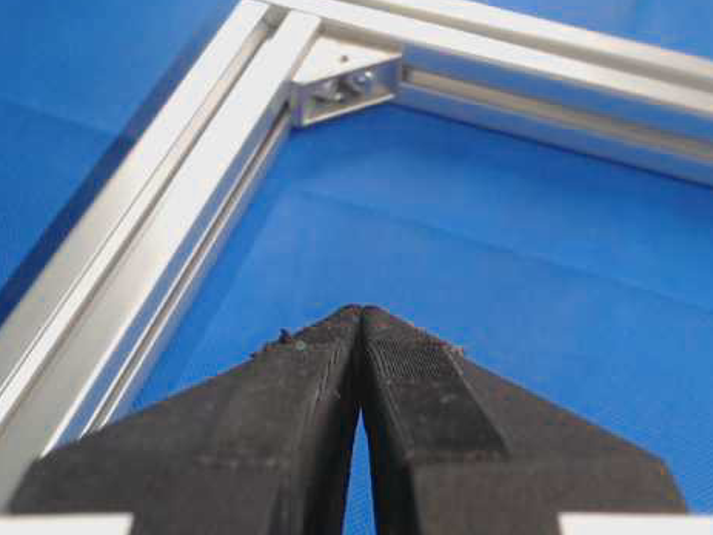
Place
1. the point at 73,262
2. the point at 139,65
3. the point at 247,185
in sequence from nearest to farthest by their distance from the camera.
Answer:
1. the point at 73,262
2. the point at 247,185
3. the point at 139,65

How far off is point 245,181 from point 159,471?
229 mm

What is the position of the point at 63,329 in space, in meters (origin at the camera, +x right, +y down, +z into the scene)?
(-0.072, 0.015, 0.240)

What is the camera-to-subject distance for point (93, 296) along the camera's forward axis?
251 mm

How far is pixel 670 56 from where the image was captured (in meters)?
0.328

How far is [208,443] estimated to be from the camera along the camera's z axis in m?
0.082

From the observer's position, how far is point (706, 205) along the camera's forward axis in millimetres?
322

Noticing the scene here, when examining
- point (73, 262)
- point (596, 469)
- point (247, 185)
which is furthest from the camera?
point (247, 185)

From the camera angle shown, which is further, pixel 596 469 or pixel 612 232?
pixel 612 232

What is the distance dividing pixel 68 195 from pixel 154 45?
0.078 metres

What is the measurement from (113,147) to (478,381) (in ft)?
0.772

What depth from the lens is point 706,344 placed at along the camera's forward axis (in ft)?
0.923

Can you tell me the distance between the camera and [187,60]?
34.8 centimetres

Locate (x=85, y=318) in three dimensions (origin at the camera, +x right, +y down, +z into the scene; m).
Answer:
(-0.067, 0.013, 0.243)

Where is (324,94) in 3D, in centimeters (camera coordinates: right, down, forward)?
(-1.0, -5.6, 31.9)

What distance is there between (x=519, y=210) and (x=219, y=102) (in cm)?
10.0

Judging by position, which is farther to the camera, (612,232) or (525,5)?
(525,5)

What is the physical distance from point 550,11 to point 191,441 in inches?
13.14

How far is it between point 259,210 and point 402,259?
0.154 feet

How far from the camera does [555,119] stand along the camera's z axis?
32.3 cm

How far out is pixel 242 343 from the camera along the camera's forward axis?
0.881 ft

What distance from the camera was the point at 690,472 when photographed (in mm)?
253

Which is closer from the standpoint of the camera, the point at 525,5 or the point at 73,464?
the point at 73,464
